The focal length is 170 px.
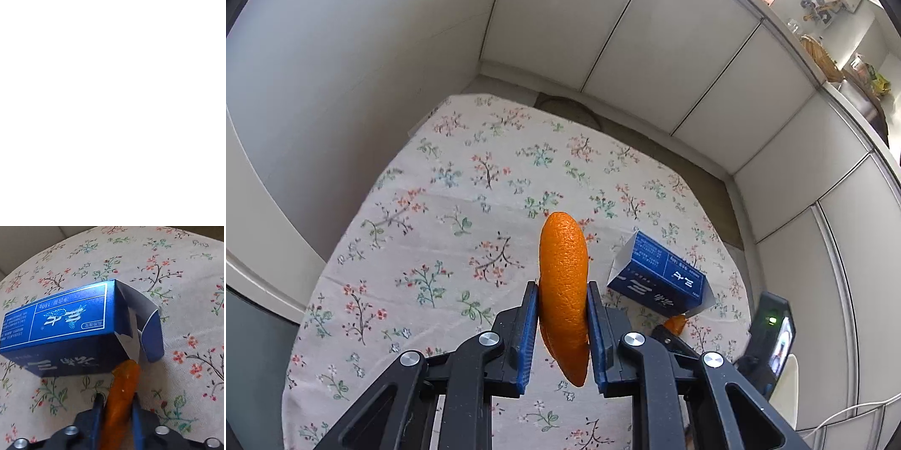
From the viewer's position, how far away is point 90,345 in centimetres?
9.9

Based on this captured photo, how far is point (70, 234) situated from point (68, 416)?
836mm

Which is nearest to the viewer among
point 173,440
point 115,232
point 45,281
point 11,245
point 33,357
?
point 173,440

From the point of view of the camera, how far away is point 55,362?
0.12 m

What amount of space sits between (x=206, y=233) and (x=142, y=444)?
33.25 inches

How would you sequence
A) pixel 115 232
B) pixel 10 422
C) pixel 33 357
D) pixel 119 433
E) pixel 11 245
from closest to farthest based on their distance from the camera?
pixel 119 433 → pixel 33 357 → pixel 10 422 → pixel 115 232 → pixel 11 245

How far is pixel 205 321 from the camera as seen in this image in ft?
0.42

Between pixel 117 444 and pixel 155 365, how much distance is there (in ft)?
0.22

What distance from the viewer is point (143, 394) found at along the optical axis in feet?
0.40

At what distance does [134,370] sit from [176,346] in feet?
0.15

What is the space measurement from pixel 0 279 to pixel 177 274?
2.953ft

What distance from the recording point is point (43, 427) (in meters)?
0.13

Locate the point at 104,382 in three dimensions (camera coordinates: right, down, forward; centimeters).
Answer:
(-0.6, 3.7, 13.5)

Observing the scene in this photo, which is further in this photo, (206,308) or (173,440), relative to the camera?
(206,308)

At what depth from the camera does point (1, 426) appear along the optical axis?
5.84 inches

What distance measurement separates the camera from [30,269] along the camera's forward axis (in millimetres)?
259

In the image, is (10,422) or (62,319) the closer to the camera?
(62,319)

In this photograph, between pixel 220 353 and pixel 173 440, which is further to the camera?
pixel 220 353

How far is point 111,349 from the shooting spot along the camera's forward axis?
0.10 meters

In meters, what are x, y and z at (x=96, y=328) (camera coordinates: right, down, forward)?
(-0.008, -0.005, 0.092)

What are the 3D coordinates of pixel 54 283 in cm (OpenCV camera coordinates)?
(-7.8, -7.5, 21.2)

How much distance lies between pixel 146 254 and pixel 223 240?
64.5cm

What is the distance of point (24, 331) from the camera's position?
11.3cm
